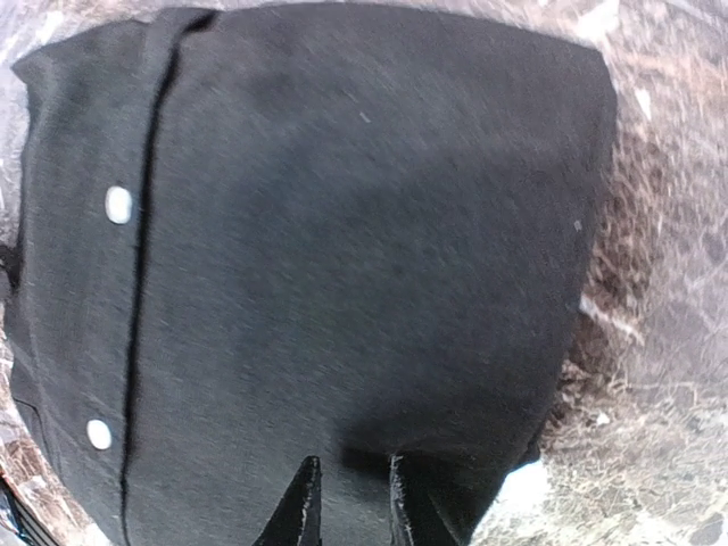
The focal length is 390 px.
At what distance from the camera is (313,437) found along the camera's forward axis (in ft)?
0.387

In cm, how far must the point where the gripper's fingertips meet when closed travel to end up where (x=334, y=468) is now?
2.7

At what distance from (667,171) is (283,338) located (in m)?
0.127

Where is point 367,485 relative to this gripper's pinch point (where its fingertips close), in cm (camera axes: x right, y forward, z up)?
(0.4, 2.1, -1.7)

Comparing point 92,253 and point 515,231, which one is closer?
point 515,231

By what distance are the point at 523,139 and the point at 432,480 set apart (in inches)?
4.08

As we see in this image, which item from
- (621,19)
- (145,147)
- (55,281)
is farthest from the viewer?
(55,281)

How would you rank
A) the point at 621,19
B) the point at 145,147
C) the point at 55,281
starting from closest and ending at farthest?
the point at 621,19
the point at 145,147
the point at 55,281

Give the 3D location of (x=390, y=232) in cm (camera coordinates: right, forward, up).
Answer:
(1.0, 10.5, 1.1)

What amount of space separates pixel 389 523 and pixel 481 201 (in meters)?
0.107

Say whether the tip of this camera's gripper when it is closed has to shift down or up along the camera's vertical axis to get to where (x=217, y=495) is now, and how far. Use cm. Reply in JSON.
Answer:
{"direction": "down", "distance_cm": 3.6}

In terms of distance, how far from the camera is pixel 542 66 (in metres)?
0.093

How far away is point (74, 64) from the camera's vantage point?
136 mm

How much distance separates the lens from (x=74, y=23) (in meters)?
0.172

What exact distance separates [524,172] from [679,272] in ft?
0.185

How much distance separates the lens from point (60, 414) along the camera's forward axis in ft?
0.527

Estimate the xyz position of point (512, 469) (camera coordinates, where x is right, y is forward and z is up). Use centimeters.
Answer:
(5.0, 10.6, -6.2)

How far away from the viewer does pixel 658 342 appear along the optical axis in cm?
8.9

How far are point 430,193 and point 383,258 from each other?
0.022m

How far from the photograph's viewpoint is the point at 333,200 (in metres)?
0.108

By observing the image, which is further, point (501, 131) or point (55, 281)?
point (55, 281)

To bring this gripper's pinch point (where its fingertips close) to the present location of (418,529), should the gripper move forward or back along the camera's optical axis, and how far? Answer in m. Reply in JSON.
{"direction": "back", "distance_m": 0.032}

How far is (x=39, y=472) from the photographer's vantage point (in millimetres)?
233

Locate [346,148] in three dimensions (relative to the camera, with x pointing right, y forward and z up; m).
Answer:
(-0.002, 0.106, 0.035)

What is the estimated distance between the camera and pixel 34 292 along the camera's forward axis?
15.4cm

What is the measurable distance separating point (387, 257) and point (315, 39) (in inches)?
2.90
